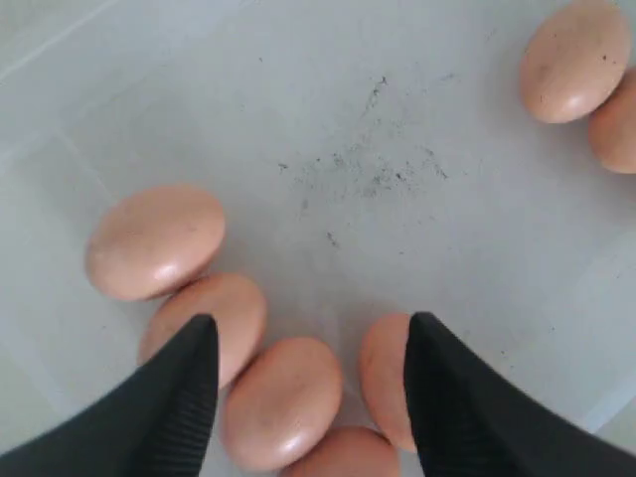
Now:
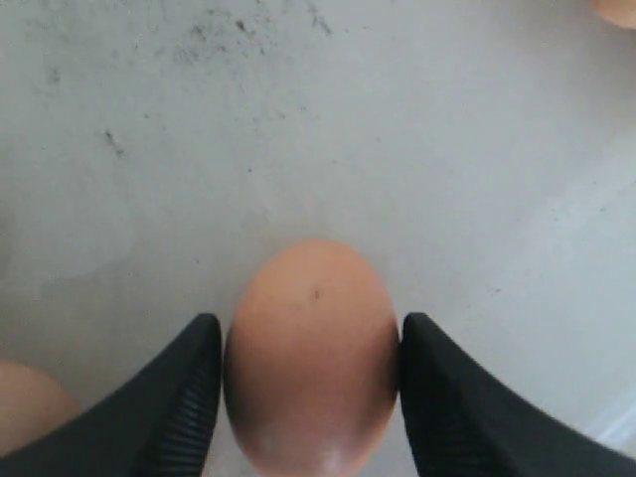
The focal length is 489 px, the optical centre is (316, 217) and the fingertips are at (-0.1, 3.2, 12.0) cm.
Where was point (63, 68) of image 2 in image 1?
[309, 201]
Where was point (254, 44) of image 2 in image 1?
[405, 185]
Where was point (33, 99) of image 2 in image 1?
[294, 217]
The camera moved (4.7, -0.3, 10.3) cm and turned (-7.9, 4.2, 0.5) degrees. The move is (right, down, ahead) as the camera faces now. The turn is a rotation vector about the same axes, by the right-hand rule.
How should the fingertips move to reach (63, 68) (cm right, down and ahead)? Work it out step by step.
Same point in image 1: (309, 201)
Lens distortion: small
Without the rotation = (309, 201) rotated by (7.9, -4.2, -0.5) degrees = (272, 133)
Disparity in x = 272 − 63 = 209 px
Pixels from centre = 272 − 316 = -44 px
Depth = (focal length × move right − pixels from centre × move ahead) / disparity = (489 × 4.7 − (-44) × 10.3) / 209 = (2298.3 − (-453.2)) / 209 = 2751.5 / 209 = 13.2 cm
Right of the camera = (x − centre x) × depth / focal length = (63 − 316) × 13.2 / 489 = -6.8 cm
Down from the camera = (y − centre y) × depth / focal length = (68 − 217) × 13.2 / 489 = -4.0 cm
From the fingertips = (right, down, depth) − fingertips = (-6.8, -4.0, 13.2) − (-0.1, 3.2, 12.0) = (-6.7, -7.2, 1.2) cm
Would closing now pinch that exact spot? no
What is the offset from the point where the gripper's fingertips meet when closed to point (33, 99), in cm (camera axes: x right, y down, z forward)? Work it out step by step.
Same point in image 1: (294, 217)
Lens distortion: small
Without the rotation = (294, 217) rotated by (7.9, -4.2, -0.5) degrees = (257, 149)
Disparity in x = 257 − 33 = 224 px
Pixels from centre = 257 − 316 = -59 px
Depth = (focal length × move right − pixels from centre × move ahead) / disparity = (489 × 4.7 − (-59) × 10.3) / 224 = (2298.3 − (-607.7)) / 224 = 2906 / 224 = 13.0 cm
Right of the camera = (x − centre x) × depth / focal length = (33 − 316) × 13.0 / 489 = -7.5 cm
Down from the camera = (y − centre y) × depth / focal length = (99 − 217) × 13.0 / 489 = -3.1 cm
From the fingertips = (right, down, depth) − fingertips = (-7.5, -3.1, 13.0) − (-0.1, 3.2, 12.0) = (-7.4, -6.3, 1.0) cm
Would closing now pinch that exact spot? no
